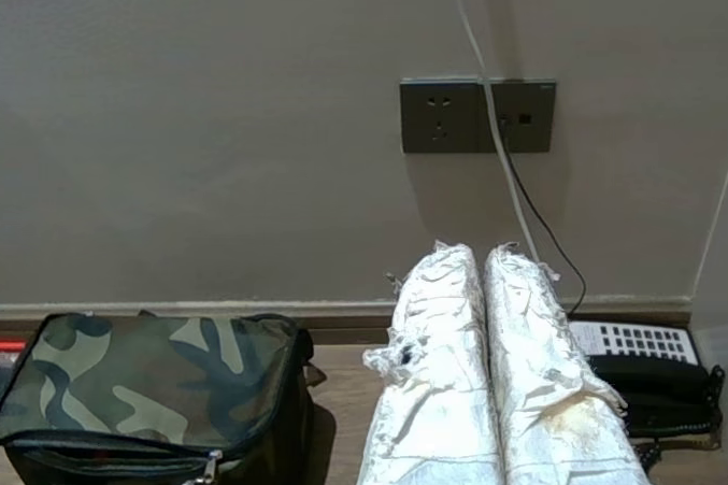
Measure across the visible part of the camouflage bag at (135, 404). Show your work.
True size ≈ 35.5 cm
Edge pixels: (24, 351), (303, 484)
Size in the image = √((303 − 24)² + (484 − 351)²) = 309 px
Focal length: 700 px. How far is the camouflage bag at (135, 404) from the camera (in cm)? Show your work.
Depth = focal length × true size / size in the image = 700 × 35.5 / 309 = 80.4 cm
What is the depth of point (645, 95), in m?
0.783
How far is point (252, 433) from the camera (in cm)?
71.9
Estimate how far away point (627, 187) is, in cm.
87.1
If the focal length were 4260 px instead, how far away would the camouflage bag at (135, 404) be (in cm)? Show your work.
Depth = focal length × true size / size in the image = 4260 × 35.5 / 309 = 489.4 cm
